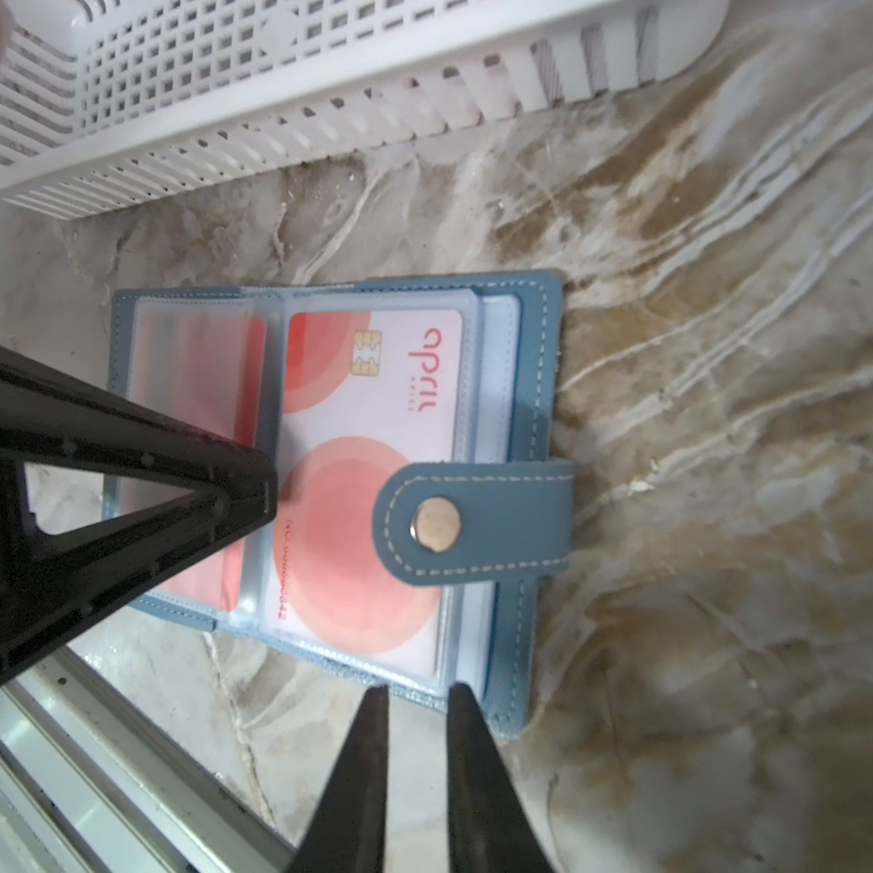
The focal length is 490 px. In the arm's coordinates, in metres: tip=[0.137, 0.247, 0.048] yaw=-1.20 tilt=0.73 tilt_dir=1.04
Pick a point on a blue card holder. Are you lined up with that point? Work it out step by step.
Blue card holder: at (508, 495)
Spot straight below the gripper: (465, 666)
Error right in the image ≈ 0.017 m
Error up in the image ≈ 0.038 m
Image right, in the arm's axes = (cos(yaw), sin(yaw)) = (cos(-1.20), sin(-1.20)) = (0.362, -0.932)
Image up, in the arm's axes = (-sin(yaw), cos(yaw)) = (0.932, 0.362)
Move = error right × image right + error up × image up = 0.017 × (0.362, -0.932) + 0.038 × (0.932, 0.362) = (0.042, -0.002) m
Goal = tip + move = (0.137, 0.247) + (0.042, -0.002) = (0.179, 0.245) m
Distance to move = √(0.042² + (-0.002)²) = 0.042 m
Lined up (within 0.02 m)? 0.042 ≥ 0.02, so no
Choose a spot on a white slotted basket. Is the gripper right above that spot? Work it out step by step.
White slotted basket: at (406, 59)
Spot straight below the gripper: (465, 666)
Error right in the image ≈ 0.005 m, ignoring height (the point only appears left of the landing spot because of the viewpoint)
Error up in the image ≈ 0.115 m
Image right, in the arm's axes = (cos(yaw), sin(yaw)) = (cos(-1.20), sin(-1.20)) = (0.362, -0.932)
Image up, in the arm's axes = (-sin(yaw), cos(yaw)) = (0.932, 0.362)
Move = error right × image right + error up × image up = 0.005 × (0.362, -0.932) + 0.115 × (0.932, 0.362) = (0.109, 0.037) m
Goal = tip + move = (0.137, 0.247) + (0.109, 0.037) = (0.246, 0.284) m
Distance to move = √(0.109² + 0.037²) = 0.115 m
Lined up (within 0.02 m)? 0.115 ≥ 0.02, so no
